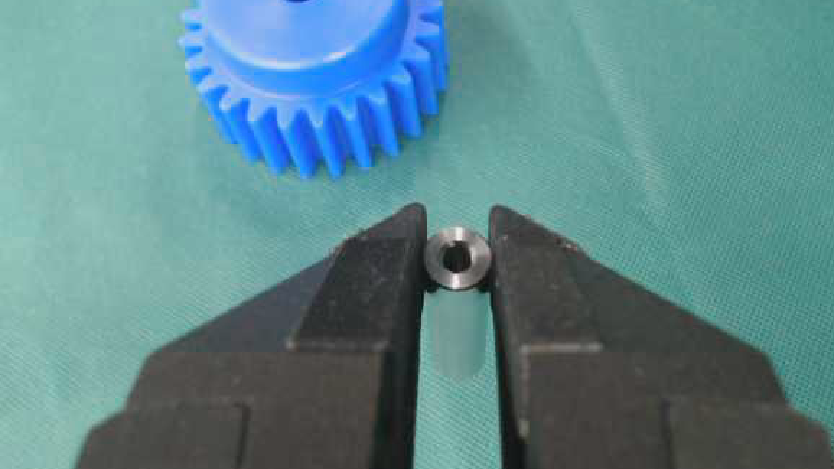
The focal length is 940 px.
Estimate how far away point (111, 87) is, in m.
0.310
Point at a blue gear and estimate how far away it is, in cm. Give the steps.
Position in the image: (312, 42)
Endpoints: (191, 76), (442, 9)
Size in the image = sqrt((442 - 191)^2 + (76 - 9)^2) = 260 px
Actual size ≈ 7.6 cm
Depth = focal length * actual size / size in the image = 940 * 7.6 / 260 = 27.5 cm
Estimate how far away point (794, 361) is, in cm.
25.0
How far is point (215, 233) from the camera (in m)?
0.281
